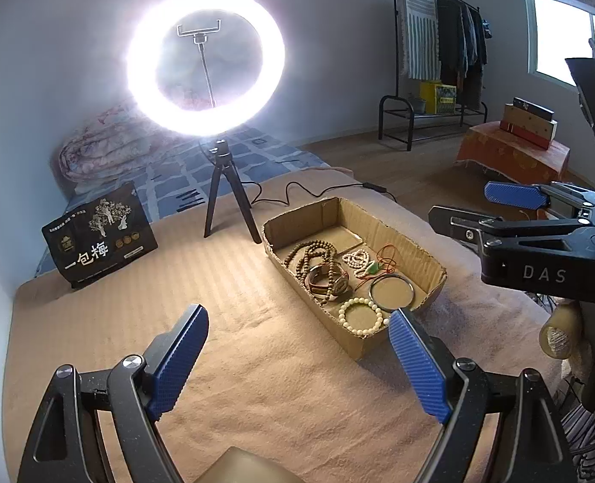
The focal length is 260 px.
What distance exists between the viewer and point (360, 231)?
0.462 m

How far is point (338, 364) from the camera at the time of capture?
29.5cm

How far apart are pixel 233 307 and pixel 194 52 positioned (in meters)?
0.411

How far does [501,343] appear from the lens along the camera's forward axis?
0.270 m

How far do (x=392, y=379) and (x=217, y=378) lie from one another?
214mm

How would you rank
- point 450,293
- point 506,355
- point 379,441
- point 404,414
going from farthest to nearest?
point 450,293 → point 506,355 → point 404,414 → point 379,441

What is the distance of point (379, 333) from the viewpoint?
263 millimetres

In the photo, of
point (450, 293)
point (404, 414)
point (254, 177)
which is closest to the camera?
point (404, 414)

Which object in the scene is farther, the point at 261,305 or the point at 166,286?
the point at 166,286

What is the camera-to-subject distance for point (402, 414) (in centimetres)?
23.1

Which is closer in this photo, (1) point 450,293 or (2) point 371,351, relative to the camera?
(2) point 371,351

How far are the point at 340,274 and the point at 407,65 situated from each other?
6.073ft

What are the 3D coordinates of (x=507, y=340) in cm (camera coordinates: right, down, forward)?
(30.6, 14.6, 27.1)

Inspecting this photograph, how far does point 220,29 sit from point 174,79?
11.1 cm

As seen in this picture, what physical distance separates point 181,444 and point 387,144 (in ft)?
6.853

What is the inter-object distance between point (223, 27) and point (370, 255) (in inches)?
17.93

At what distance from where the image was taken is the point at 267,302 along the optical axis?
0.381 m

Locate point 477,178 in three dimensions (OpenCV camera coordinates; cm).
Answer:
(115.4, -40.1, 136.0)

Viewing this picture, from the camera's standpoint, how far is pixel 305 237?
48.6 centimetres

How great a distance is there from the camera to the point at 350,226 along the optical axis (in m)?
0.483

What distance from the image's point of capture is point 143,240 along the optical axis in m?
0.477

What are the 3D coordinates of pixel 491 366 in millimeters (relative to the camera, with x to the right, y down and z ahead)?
(258, 168, 249)

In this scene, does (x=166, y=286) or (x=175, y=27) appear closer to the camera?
(x=175, y=27)
